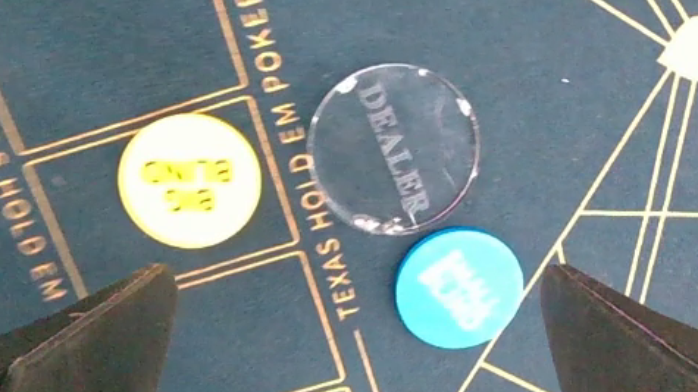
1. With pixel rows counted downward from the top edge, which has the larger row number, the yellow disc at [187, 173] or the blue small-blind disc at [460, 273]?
the blue small-blind disc
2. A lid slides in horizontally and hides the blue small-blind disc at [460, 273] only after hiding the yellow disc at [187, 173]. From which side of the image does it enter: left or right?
left
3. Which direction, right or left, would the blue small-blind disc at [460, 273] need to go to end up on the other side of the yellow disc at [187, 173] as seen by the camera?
left
